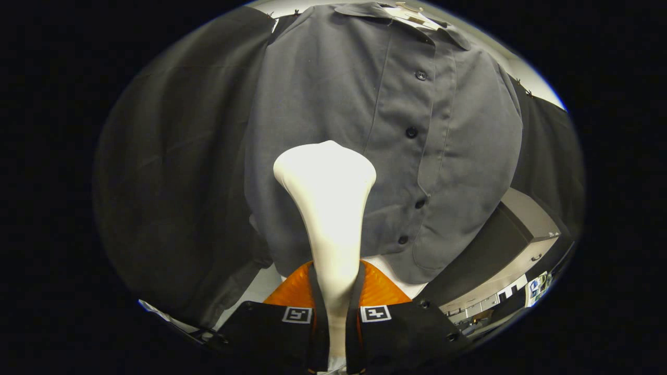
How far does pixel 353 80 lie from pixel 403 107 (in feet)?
0.252

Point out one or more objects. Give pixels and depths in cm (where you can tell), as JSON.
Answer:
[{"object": "grey button-front shirt", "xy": [323, 104], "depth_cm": 18.2}, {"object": "pale cabinet", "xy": [526, 229]}, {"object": "white garment steamer", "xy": [328, 209], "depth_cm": 12.2}]

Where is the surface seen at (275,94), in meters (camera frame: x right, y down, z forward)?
(-0.079, -0.137, 0.166)

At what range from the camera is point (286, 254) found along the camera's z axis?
223mm

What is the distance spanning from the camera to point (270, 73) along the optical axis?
15.1 cm

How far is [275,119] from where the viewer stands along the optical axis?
0.180 meters

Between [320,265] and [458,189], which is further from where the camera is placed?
[458,189]

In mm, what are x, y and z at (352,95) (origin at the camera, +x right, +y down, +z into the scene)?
(18, -136, 178)

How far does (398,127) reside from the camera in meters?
0.198

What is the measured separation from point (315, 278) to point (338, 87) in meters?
0.228

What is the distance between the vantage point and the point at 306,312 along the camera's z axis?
0.203 feet

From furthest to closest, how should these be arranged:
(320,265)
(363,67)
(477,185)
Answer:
1. (477,185)
2. (363,67)
3. (320,265)

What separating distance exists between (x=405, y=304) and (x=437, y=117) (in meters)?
0.241

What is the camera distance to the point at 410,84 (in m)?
0.164

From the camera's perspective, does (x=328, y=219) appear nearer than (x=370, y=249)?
Yes

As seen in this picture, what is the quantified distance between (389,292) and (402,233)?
160mm

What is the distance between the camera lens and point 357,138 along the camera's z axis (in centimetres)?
20.4

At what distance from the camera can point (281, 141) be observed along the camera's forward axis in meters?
0.191
